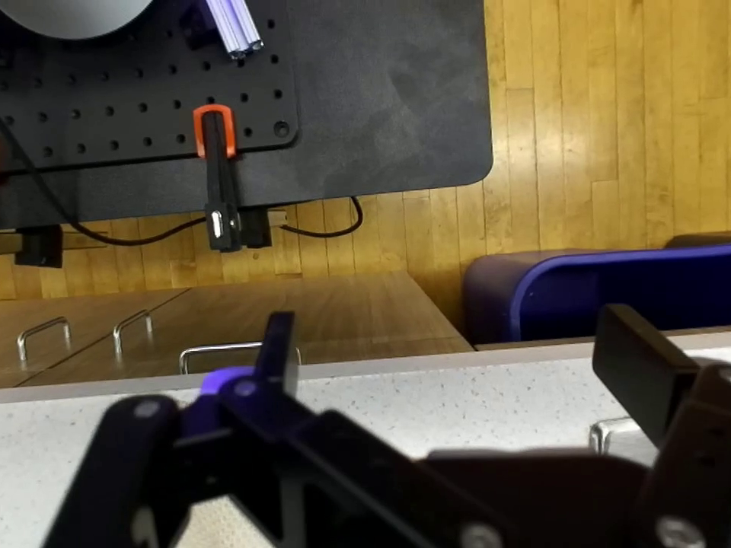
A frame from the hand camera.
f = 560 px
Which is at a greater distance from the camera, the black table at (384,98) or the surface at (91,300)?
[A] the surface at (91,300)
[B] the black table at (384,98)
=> [A] the surface at (91,300)
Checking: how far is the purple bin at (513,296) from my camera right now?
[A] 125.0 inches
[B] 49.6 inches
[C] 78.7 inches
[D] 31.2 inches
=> [D] 31.2 inches
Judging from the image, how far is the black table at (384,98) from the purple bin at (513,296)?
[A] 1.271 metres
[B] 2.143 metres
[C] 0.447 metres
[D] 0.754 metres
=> [C] 0.447 metres
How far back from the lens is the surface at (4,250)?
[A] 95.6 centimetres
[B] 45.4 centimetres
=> [B] 45.4 centimetres
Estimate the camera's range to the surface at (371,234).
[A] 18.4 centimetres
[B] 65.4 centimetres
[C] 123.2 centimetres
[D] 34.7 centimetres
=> [C] 123.2 centimetres
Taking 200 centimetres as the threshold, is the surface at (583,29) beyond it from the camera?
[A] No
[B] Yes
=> [A] No
